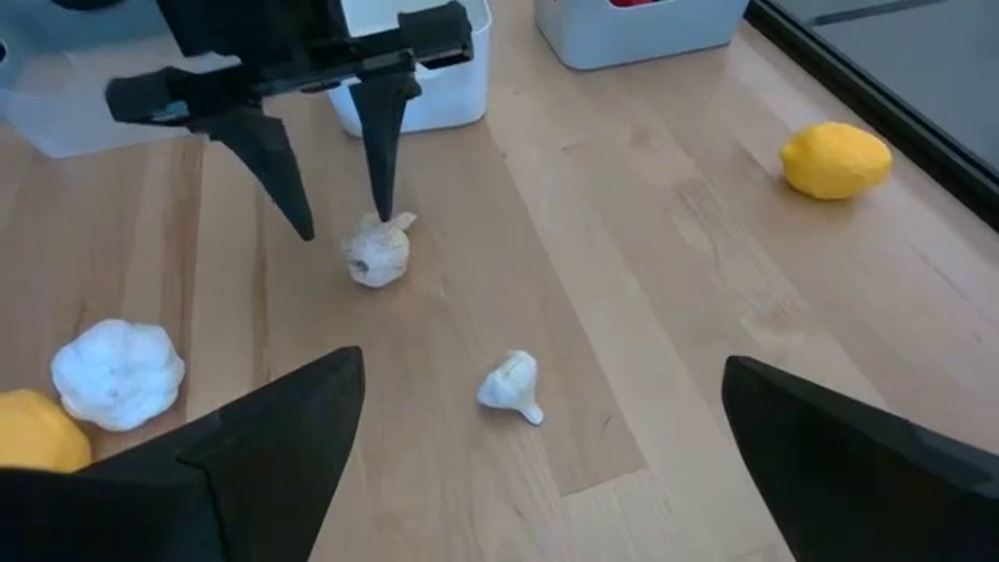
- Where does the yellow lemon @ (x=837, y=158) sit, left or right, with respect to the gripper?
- From what I can see, right.
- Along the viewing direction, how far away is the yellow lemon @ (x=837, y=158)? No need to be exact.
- It's 339 mm away.
